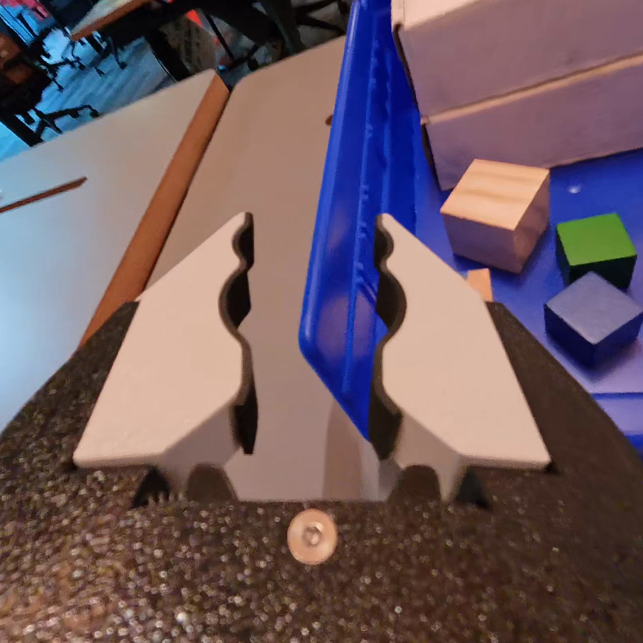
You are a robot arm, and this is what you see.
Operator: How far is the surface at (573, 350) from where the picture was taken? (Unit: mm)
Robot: Approximately 184 mm.
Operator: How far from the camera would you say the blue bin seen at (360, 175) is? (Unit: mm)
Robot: 188 mm from the camera.
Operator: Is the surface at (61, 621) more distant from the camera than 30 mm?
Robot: yes
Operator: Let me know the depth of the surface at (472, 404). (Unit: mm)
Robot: It's about 75 mm away.
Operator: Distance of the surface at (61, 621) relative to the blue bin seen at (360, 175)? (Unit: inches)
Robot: Roughly 7.1 in in a straight line.
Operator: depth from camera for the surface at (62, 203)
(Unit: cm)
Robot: Its depth is about 46.7 cm.
